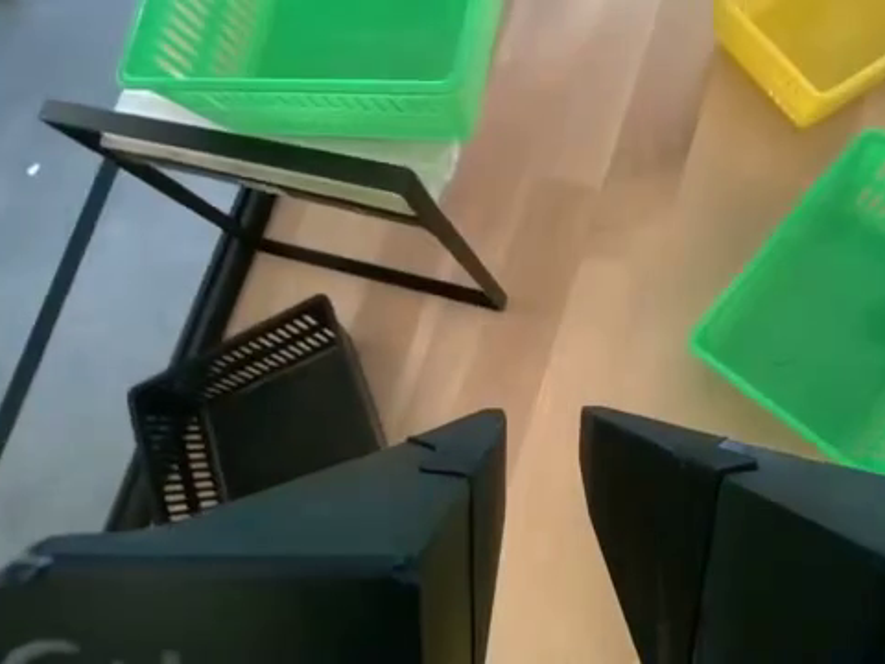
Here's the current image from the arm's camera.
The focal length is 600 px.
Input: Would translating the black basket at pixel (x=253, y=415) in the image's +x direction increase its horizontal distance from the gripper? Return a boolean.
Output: False
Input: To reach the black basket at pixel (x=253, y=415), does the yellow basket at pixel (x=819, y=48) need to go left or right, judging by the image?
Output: Left.
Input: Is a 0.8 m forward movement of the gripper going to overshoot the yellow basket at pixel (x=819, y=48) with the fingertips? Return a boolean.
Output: True
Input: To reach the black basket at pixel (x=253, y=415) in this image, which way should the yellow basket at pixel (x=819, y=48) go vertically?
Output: Down.
